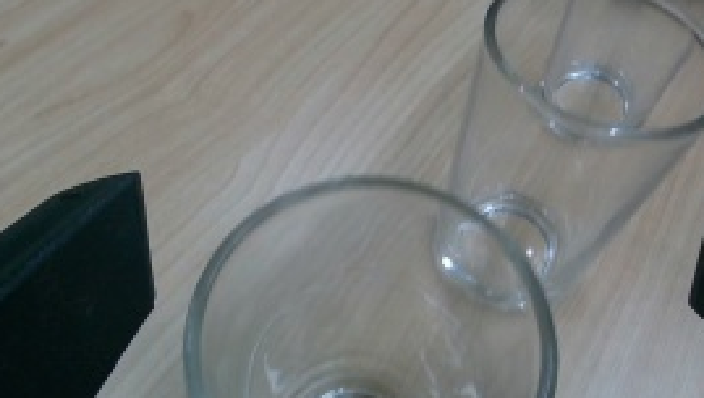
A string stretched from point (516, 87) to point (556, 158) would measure 21 mm.
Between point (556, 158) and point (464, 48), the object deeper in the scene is point (464, 48).
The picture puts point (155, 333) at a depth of 210 mm.
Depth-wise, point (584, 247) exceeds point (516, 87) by 40 mm.
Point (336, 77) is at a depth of 290 mm.
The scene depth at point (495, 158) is 154 mm.
